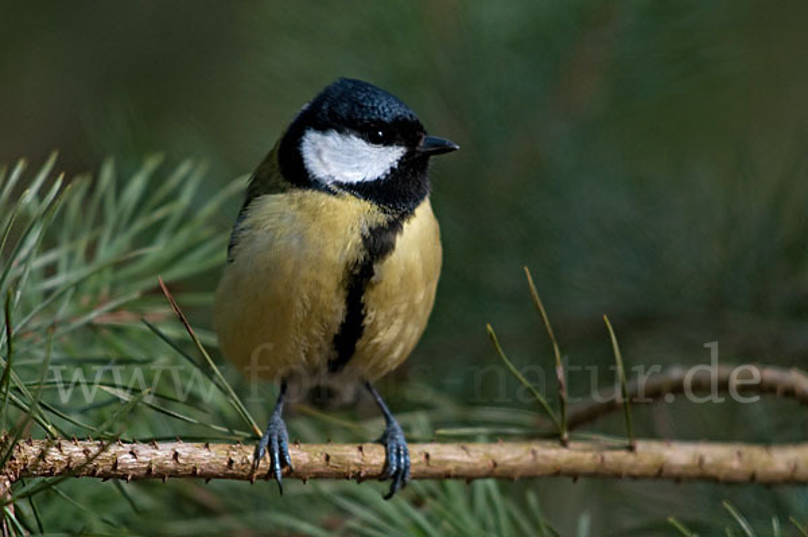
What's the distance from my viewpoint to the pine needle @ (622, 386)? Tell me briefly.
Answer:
Roughly 9.4 inches.
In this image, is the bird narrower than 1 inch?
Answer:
No.
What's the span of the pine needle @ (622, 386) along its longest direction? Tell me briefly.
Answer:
Estimated 1.0 inches.
